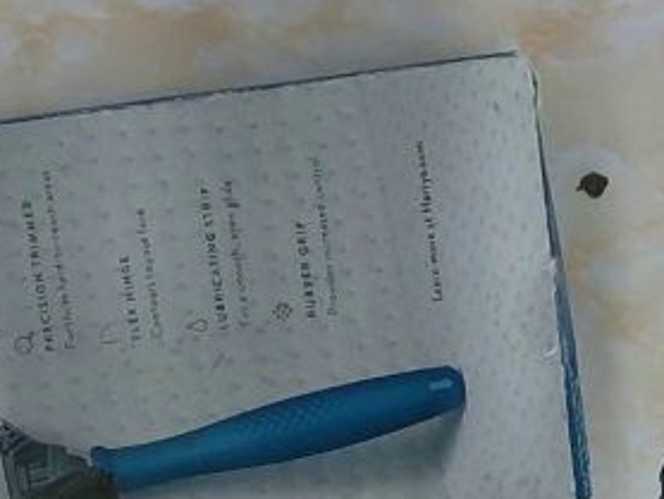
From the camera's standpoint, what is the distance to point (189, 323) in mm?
208

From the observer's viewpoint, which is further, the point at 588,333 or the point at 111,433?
the point at 588,333

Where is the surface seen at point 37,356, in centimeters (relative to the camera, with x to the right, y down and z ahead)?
(-6.6, 2.4, 21.1)

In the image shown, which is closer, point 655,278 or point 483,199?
point 483,199

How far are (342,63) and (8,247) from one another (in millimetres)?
92

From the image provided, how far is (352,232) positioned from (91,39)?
9.0 centimetres

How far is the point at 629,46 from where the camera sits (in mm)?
236

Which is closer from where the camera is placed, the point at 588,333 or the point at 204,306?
the point at 204,306

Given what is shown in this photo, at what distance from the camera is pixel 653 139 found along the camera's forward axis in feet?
0.771

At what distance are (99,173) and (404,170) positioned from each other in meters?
0.067

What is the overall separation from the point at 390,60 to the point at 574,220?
61 mm

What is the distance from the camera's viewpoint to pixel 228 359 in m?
0.208

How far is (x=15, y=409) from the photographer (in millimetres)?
212

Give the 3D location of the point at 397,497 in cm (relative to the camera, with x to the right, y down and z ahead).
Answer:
(1.5, 5.6, 20.5)

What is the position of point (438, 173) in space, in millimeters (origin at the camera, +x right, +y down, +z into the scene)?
(23, -16, 206)

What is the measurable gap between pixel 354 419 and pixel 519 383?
3.7 centimetres

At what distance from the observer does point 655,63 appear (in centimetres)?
23.6

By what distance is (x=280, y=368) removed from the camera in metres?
0.207

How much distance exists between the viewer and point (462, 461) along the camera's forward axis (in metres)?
0.204

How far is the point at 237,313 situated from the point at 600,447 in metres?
0.101

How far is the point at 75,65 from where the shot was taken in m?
0.246
